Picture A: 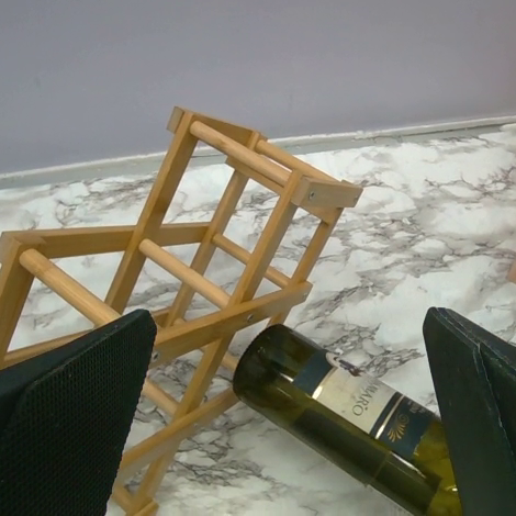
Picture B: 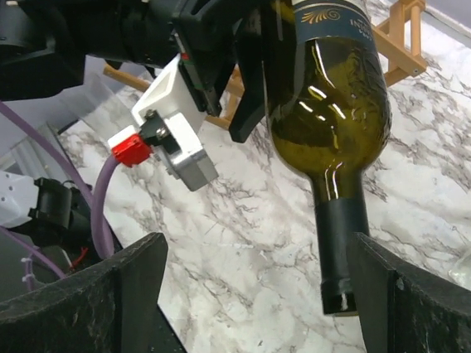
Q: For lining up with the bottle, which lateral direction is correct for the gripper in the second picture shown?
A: right
